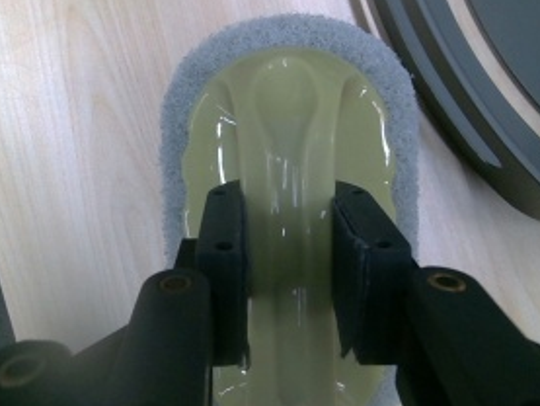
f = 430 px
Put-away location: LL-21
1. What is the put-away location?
LL-21
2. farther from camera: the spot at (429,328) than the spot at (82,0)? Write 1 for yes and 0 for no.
0
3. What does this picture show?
A robot gripper has its two black fingers on either side of the olive-green handle of a scrubber with a grey sponge-like pad, over a pale wood-grain surface.
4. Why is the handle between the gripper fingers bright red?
It isn't red; it's olive green.
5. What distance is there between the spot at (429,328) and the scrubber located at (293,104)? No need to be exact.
5 centimeters.
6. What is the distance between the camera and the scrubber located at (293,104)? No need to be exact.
9 centimeters.
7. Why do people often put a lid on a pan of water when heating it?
A lid traps heat and steam, so the water boils faster.
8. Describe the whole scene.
Two black gripper fingers reach in from the bottom of the view, one on each side of a glossy olive-green handle with a rough grey pad beneath it. The surface below is pale with a wood grain. Part of a dark, round-edged object is visible in the upper right corner.
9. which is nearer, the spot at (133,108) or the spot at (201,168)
The spot at (201,168).
